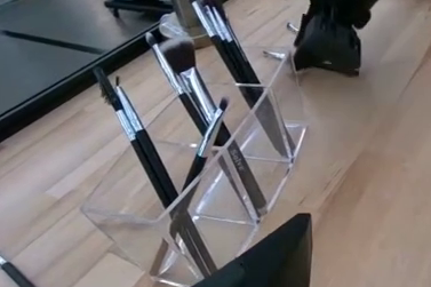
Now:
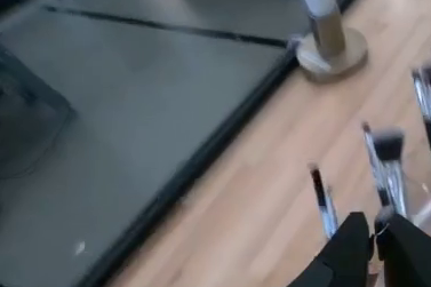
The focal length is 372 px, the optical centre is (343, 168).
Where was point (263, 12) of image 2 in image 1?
hidden
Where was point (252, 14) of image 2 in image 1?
hidden
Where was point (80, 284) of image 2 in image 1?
out of view
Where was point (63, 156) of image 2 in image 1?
out of view
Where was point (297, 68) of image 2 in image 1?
[163, 40]
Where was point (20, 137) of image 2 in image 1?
out of view
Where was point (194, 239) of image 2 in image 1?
out of view
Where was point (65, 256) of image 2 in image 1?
out of view
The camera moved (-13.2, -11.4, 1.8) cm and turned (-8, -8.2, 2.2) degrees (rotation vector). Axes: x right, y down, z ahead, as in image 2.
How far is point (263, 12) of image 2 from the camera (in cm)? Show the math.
In image 1: hidden, so can't triangulate
Depth ≈ 265.3 cm
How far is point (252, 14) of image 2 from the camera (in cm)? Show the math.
In image 1: hidden, so can't triangulate
Depth ≈ 268.6 cm
